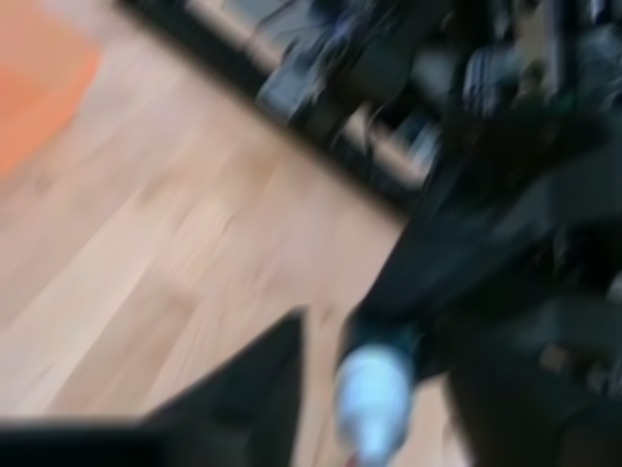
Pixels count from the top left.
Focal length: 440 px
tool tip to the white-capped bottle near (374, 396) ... 2 cm
